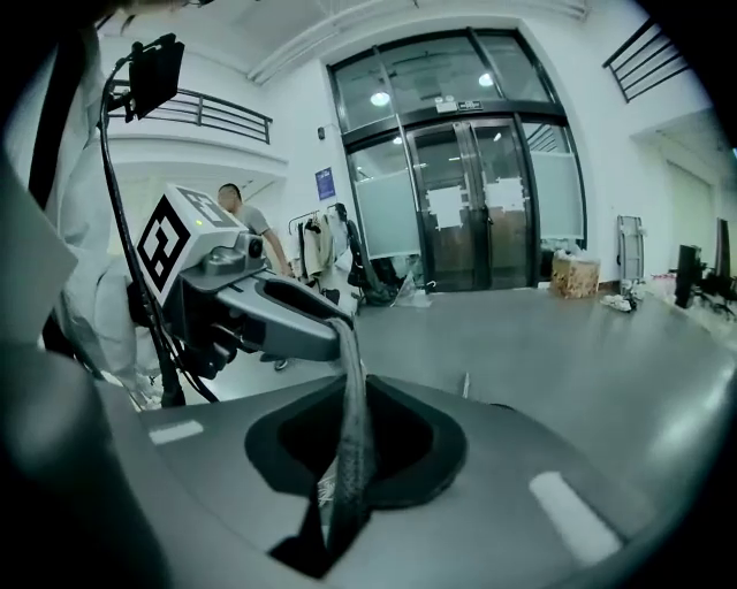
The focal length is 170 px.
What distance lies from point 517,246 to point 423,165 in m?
1.797

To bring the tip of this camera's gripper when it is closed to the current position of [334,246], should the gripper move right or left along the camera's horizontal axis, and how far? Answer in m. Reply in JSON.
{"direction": "left", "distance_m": 0.475}

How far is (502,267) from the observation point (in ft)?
7.185

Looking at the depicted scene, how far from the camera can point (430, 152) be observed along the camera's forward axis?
6.618ft

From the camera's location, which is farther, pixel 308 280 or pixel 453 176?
pixel 308 280

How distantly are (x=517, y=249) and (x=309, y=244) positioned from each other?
124.41 inches

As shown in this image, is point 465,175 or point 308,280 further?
point 308,280

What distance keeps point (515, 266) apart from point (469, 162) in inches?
63.94

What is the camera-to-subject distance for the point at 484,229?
2129 mm

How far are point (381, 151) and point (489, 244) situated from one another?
2.130 m

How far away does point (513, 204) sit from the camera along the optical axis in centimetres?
184.9

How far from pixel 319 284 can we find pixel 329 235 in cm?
87.4

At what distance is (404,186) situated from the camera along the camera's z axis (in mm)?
2329

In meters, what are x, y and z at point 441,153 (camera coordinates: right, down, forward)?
(1.065, -1.947, 1.969)

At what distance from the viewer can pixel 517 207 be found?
6.025ft

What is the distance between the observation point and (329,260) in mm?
2669

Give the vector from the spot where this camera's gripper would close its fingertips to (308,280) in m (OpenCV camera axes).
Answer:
(-0.948, -0.245, 2.697)

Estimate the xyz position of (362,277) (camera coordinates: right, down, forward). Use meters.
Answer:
(-0.061, -0.224, 2.800)

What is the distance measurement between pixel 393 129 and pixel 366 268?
2190mm

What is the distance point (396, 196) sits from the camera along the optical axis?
2.420 m

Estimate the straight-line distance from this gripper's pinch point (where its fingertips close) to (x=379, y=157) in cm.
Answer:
304.9

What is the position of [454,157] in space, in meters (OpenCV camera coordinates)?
(1.231, -1.880, 1.927)

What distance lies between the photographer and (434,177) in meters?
2.133
